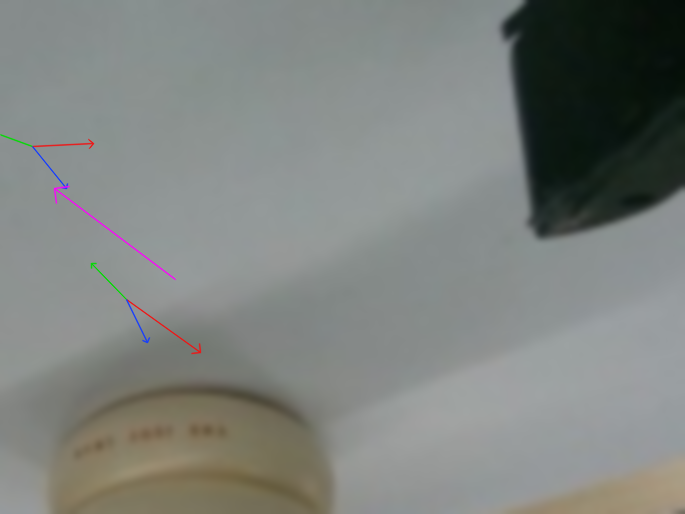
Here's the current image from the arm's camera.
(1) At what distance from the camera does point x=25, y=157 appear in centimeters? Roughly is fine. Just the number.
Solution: 21
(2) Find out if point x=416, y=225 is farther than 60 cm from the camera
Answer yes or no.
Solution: no
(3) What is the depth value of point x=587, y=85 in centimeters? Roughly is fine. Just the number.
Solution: 8
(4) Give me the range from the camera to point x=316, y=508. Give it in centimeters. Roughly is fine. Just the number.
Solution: 29
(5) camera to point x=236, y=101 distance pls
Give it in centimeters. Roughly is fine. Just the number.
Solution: 20
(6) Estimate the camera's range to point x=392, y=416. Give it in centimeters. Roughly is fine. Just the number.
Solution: 32
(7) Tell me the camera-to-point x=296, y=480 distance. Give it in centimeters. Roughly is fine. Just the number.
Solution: 28
